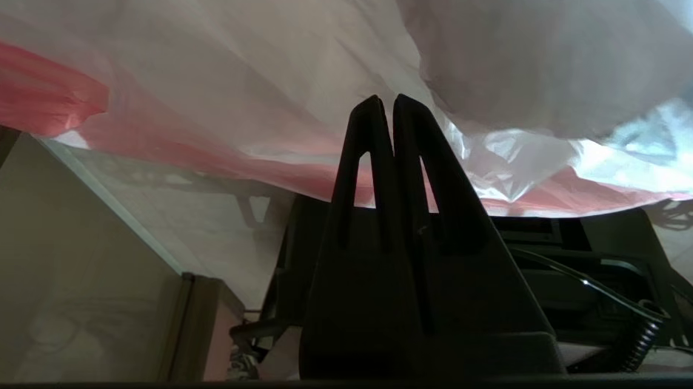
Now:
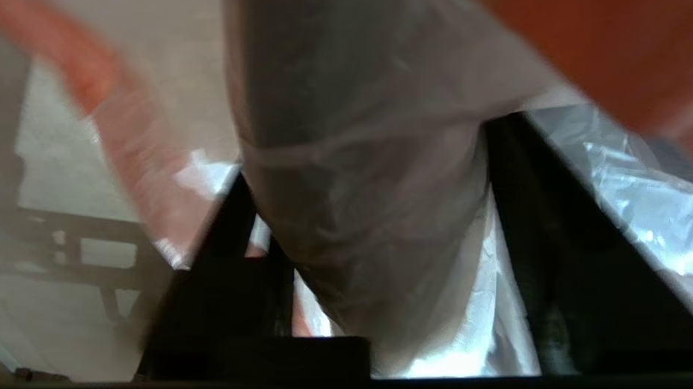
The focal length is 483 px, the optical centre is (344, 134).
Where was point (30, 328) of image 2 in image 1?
[186, 236]
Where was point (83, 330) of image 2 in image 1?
[228, 237]
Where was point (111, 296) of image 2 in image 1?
[246, 204]
